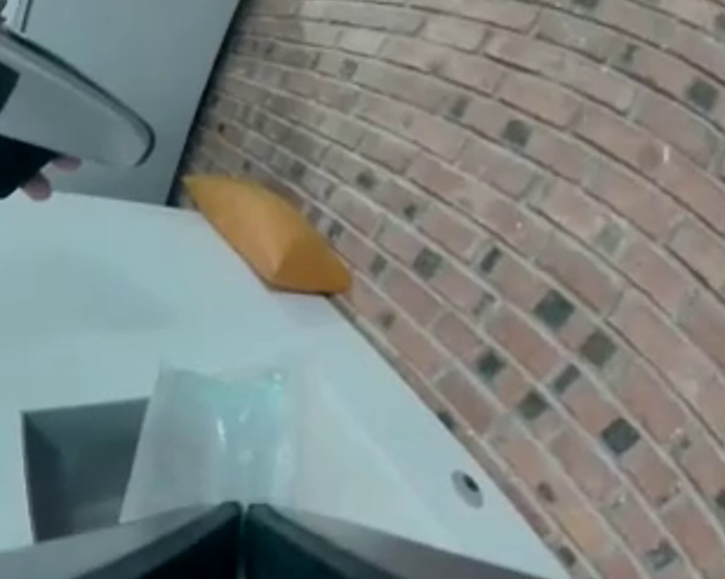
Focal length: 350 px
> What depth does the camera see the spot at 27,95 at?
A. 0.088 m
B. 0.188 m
A.
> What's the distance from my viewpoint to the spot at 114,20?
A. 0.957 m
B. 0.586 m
B.
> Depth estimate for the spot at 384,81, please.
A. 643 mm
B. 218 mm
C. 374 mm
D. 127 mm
A.
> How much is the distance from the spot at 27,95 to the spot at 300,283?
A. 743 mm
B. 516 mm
B.
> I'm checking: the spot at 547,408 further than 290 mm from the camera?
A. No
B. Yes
B.
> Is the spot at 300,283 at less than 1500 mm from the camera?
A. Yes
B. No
A.
